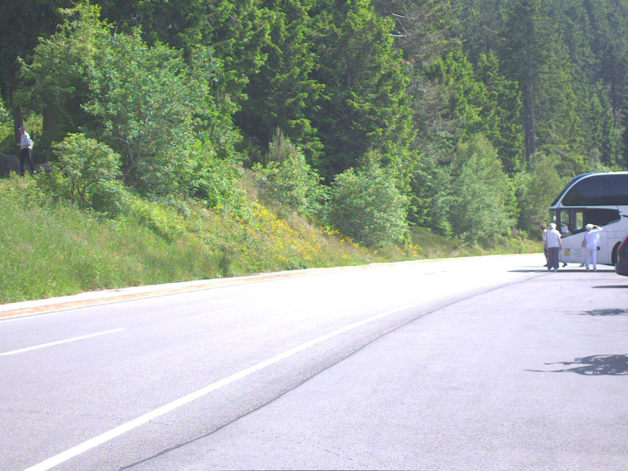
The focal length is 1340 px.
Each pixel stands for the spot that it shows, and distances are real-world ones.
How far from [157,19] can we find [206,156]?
7089mm

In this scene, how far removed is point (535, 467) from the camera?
26.4 feet

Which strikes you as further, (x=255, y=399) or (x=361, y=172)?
(x=361, y=172)

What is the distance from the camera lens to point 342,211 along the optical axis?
68858 mm

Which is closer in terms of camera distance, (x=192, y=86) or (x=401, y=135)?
(x=192, y=86)

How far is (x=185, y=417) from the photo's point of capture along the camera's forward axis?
33.9ft

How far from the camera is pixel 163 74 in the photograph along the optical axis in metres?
44.3

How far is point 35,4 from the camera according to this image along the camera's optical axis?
58.1m

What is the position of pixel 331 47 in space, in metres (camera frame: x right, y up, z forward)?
(1.00, 10.85, 78.00)

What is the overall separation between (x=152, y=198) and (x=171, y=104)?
3984mm

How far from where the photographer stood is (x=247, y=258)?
154 feet

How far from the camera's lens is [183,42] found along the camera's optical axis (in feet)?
178

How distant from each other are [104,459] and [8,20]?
53.5 meters

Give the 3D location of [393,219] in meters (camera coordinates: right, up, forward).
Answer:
(3.91, 0.76, 65.95)

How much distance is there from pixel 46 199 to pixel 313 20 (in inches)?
1410

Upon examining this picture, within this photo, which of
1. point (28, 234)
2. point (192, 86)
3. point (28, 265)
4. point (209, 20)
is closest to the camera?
point (28, 265)

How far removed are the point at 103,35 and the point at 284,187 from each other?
16855mm

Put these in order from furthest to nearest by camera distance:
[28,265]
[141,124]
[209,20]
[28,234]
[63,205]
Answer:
[209,20], [141,124], [63,205], [28,234], [28,265]

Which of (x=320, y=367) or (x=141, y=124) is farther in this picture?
(x=141, y=124)

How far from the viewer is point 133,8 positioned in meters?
55.2

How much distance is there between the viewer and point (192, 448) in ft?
28.9

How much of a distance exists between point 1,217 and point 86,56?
43.9 ft

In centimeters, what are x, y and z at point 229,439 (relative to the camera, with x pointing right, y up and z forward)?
(-57, -137, 907)
